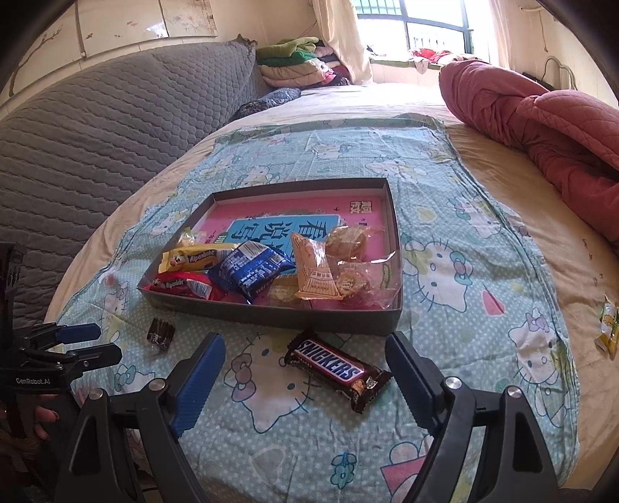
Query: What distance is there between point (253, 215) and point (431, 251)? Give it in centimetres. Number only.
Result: 26.3
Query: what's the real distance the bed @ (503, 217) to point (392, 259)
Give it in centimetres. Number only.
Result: 24.1
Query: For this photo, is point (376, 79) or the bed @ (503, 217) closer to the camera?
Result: bed @ (503, 217)
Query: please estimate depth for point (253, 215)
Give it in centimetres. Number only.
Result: 36.1
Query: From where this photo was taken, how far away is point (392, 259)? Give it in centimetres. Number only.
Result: 20.0
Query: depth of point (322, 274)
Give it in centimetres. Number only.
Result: 19.3
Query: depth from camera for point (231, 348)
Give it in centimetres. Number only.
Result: 21.1
